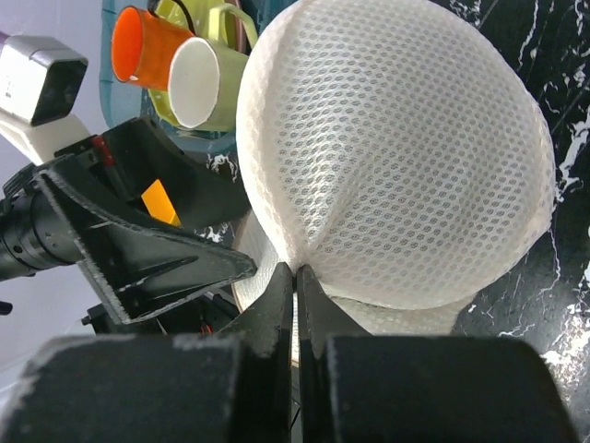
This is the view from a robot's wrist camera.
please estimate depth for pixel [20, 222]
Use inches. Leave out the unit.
9.1
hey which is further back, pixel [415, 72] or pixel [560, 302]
pixel [560, 302]
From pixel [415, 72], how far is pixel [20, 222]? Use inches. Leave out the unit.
9.9
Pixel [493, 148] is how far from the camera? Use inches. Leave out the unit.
6.4
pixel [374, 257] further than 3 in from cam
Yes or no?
yes
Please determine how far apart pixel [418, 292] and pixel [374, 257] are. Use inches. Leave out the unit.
1.0
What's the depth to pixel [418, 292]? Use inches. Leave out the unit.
5.9
